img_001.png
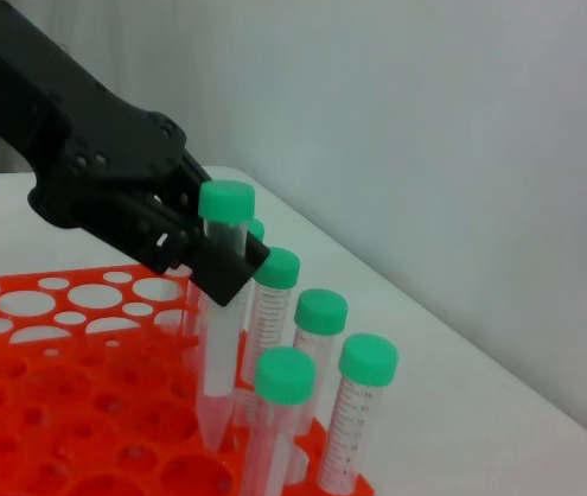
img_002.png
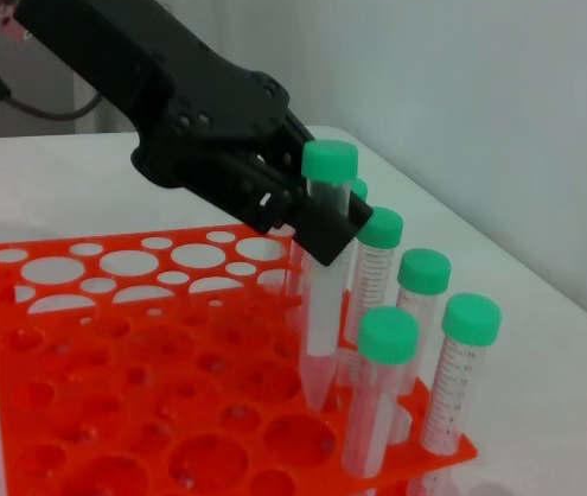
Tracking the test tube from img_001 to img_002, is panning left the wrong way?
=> yes
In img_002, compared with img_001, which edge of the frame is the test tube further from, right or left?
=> left
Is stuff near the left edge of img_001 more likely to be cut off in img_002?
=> no
